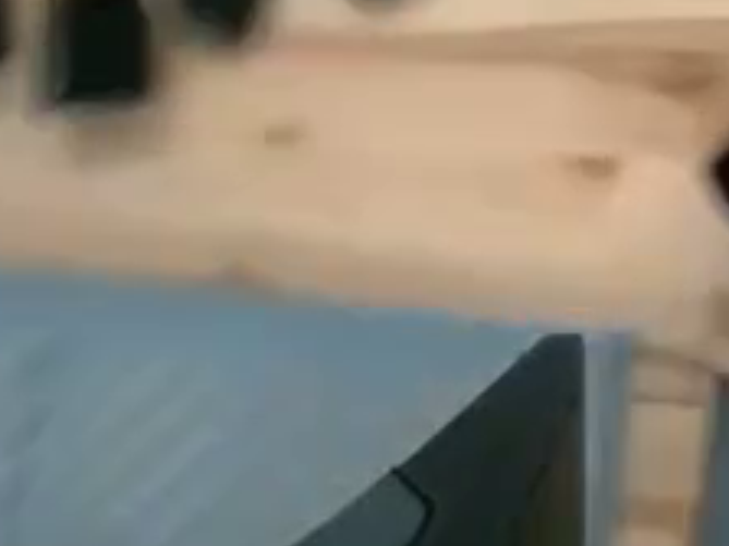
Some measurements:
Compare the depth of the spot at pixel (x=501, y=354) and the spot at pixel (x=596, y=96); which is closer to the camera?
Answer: The spot at pixel (x=501, y=354).
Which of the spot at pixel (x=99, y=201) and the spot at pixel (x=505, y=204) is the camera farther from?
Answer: The spot at pixel (x=99, y=201).
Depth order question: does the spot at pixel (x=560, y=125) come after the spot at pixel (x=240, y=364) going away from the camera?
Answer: Yes.
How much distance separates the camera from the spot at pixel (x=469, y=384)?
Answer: 9.6 inches.
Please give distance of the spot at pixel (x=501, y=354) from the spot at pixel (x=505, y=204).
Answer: 7.1 inches.
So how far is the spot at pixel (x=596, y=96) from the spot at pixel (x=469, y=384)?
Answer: 7.6 inches.
